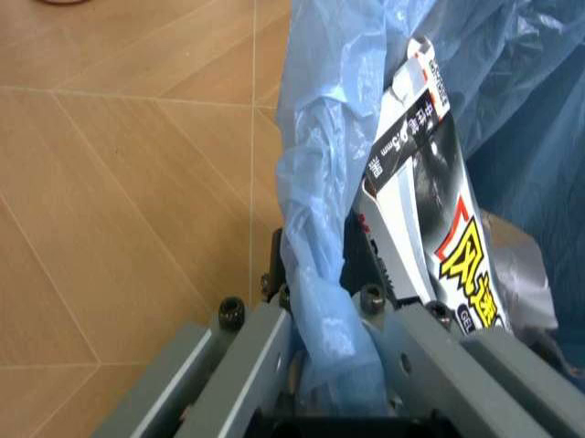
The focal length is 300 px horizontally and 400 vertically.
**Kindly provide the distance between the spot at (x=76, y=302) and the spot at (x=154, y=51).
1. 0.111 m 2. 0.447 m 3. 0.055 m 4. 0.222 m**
2. 0.447 m

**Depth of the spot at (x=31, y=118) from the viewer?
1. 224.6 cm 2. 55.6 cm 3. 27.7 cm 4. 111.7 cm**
2. 55.6 cm

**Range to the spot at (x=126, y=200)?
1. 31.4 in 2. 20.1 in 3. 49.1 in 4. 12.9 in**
2. 20.1 in

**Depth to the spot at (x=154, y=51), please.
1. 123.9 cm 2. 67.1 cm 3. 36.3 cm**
2. 67.1 cm

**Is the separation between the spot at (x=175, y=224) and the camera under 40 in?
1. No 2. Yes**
2. Yes

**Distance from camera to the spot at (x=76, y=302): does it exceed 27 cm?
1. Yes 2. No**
1. Yes

